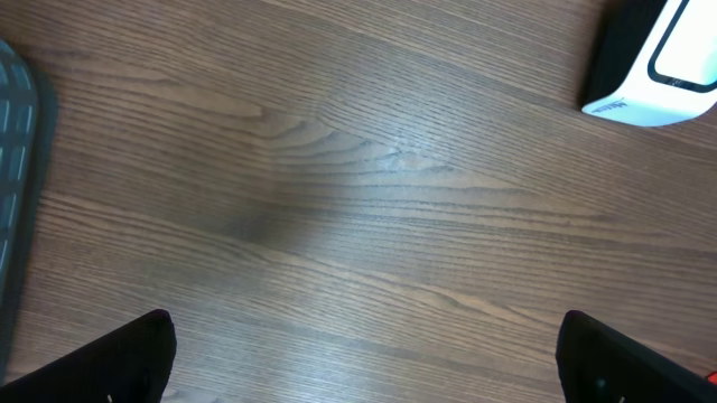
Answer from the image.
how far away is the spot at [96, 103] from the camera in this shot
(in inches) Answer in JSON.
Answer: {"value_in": 12.1}
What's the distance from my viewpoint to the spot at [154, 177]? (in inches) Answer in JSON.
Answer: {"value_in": 12.6}
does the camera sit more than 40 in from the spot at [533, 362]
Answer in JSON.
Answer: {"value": false}
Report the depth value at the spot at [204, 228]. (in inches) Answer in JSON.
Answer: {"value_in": 13.1}
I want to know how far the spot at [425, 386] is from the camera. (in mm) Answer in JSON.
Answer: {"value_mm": 386}
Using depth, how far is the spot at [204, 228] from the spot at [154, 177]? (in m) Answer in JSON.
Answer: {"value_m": 0.063}
